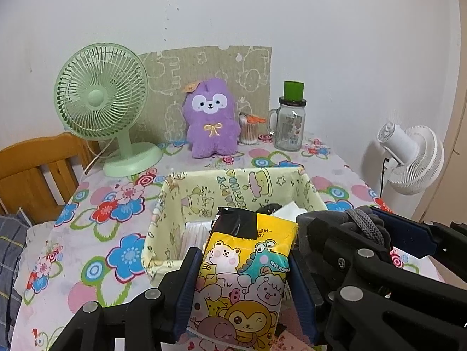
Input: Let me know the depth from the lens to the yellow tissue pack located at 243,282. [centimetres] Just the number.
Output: 9.8
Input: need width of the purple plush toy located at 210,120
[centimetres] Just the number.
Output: 12.8
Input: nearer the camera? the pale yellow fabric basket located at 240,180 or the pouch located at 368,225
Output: pouch
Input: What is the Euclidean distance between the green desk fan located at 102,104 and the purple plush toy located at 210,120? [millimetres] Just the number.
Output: 259
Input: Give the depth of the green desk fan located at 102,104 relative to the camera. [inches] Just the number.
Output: 12.9
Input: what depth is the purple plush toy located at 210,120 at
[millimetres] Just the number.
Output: 503
